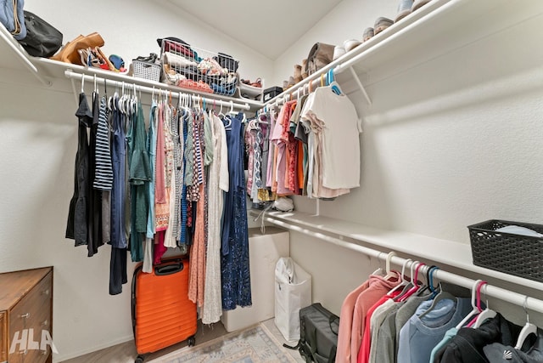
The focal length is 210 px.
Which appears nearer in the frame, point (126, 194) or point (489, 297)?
point (489, 297)

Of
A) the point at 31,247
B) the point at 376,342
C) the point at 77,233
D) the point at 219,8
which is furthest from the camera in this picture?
the point at 219,8

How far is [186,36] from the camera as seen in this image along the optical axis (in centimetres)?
191

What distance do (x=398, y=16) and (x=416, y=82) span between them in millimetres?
353

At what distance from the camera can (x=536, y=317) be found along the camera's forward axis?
0.80 metres

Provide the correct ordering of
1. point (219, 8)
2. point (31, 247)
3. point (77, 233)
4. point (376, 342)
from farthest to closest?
1. point (219, 8)
2. point (31, 247)
3. point (77, 233)
4. point (376, 342)

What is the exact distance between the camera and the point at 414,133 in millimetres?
1163

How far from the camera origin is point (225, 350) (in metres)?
1.58

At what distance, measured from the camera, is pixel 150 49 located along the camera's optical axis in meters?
1.77

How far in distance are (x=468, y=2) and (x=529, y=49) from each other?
304 mm

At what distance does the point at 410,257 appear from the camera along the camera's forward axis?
1.15 meters

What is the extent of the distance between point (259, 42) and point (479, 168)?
6.83 ft

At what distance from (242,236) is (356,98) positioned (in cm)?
130

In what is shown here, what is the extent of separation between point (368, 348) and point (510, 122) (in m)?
1.08

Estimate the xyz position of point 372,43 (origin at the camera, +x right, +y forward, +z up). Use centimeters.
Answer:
(49, 104, 67)

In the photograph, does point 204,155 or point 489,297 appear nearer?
point 489,297

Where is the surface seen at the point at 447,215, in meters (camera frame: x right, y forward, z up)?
(0.86, 1.04, -0.17)

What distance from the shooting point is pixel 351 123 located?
1.34 metres

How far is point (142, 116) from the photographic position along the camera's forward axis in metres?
1.36

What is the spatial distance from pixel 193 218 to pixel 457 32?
1803 millimetres

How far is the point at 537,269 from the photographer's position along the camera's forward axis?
2.09 ft

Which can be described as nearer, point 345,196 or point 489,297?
point 489,297

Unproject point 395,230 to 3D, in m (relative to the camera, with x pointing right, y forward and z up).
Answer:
(0.73, 1.25, -0.29)
